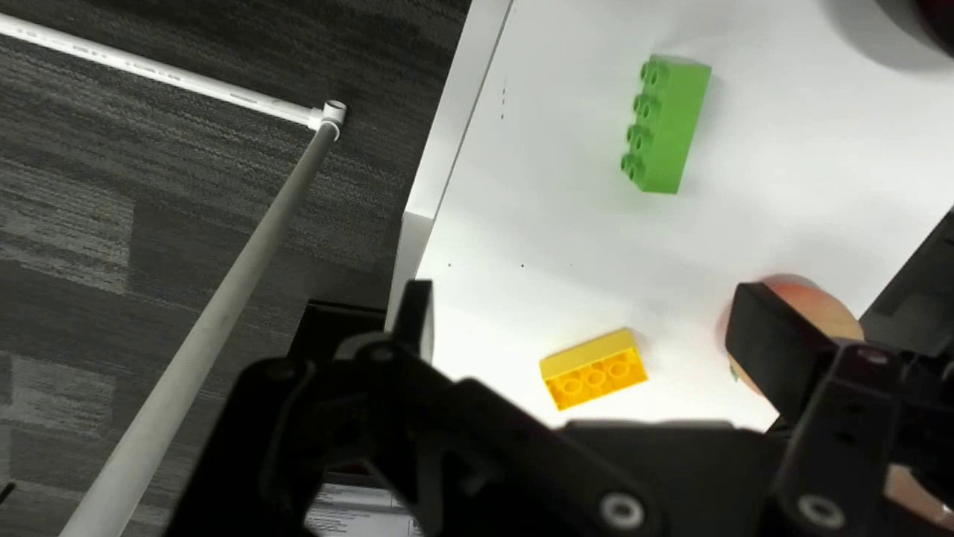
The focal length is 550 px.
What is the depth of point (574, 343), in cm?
37.2
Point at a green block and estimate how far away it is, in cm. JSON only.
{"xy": [671, 125], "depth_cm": 26.6}
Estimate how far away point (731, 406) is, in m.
0.407
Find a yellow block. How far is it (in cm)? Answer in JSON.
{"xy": [594, 368], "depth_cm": 35.7}
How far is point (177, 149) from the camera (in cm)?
104.3
